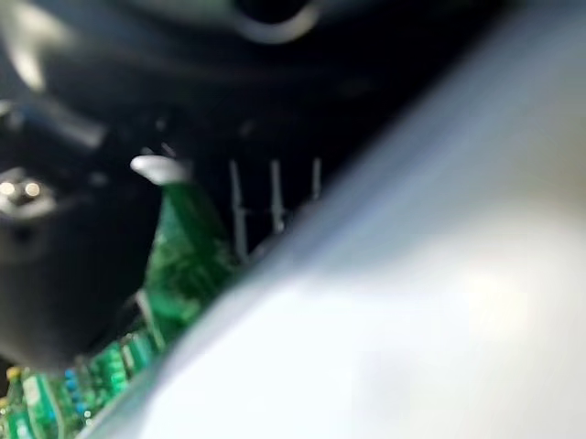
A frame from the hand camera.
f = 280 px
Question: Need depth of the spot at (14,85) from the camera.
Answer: 92 mm.

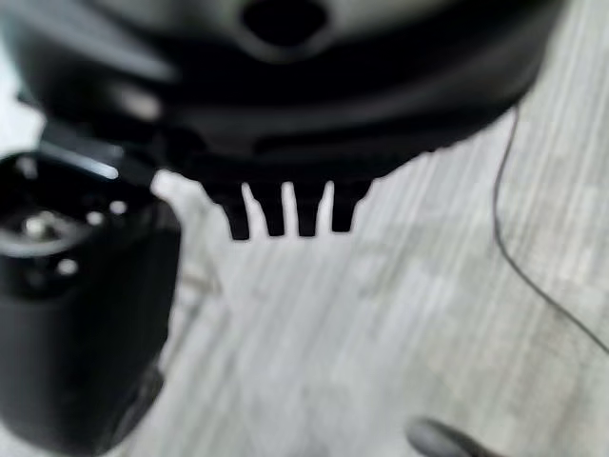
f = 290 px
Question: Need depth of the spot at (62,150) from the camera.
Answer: 69 mm.

